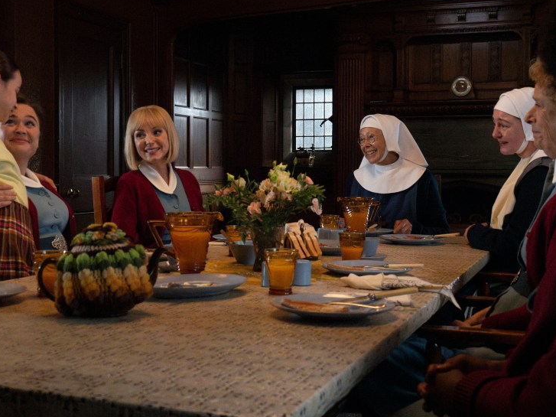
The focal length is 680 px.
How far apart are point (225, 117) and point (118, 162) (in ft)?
8.61

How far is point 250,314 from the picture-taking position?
4.62 ft

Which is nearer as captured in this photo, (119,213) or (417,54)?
(119,213)

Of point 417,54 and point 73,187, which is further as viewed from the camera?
point 417,54

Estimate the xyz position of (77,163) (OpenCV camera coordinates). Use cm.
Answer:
(-143, -32, 485)

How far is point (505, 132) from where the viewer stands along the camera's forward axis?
10.3 ft

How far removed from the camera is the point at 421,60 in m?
7.04

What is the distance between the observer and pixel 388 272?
6.33 ft

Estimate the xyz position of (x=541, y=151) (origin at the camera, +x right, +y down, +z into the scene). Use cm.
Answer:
(110, -24, 280)

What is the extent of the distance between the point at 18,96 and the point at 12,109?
15.7 inches

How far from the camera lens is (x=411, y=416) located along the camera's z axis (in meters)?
1.34

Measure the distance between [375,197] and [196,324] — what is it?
2643 mm

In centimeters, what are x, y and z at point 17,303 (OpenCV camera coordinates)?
(-58, 21, 154)

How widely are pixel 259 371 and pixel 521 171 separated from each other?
7.53 ft

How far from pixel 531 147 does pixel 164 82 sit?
143 inches

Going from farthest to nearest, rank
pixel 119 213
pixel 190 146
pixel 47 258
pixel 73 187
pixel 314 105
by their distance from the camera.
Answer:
pixel 314 105
pixel 190 146
pixel 73 187
pixel 119 213
pixel 47 258

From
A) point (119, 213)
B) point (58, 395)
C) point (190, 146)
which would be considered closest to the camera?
point (58, 395)

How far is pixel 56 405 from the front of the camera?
2.92 ft

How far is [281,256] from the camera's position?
63.2 inches

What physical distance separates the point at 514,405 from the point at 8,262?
1662 mm

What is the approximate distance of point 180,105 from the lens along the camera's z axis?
6.49 meters

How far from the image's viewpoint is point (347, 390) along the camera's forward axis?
100cm

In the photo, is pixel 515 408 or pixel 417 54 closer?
pixel 515 408
